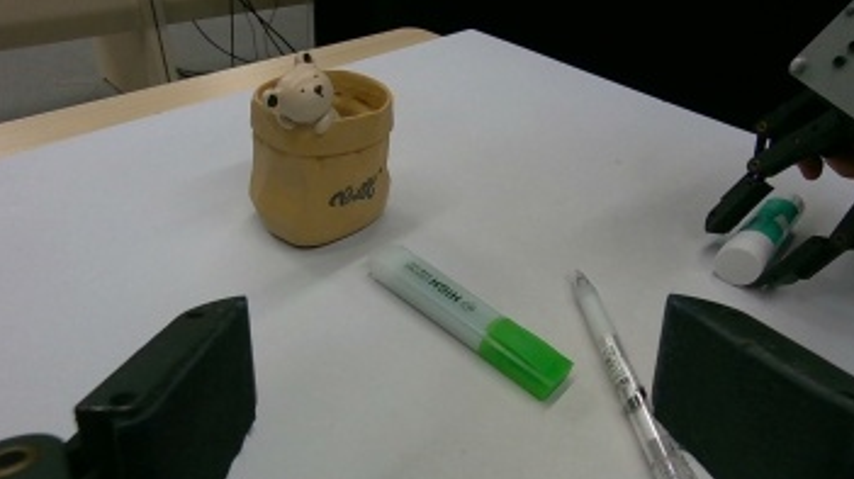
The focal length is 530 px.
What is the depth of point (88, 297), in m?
0.27
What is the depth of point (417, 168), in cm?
39.2
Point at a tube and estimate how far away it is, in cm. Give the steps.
Pixel: (765, 222)
Opposite edges: (742, 223), (775, 252)
Size in pixels = sqrt((775 - 742)^2 + (252 - 223)^2) = 44 px
True size ≈ 2.7 cm
Depth = focal length * true size / size in pixels = 530 * 2.7 / 44 = 32.5 cm
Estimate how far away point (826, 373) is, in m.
0.07
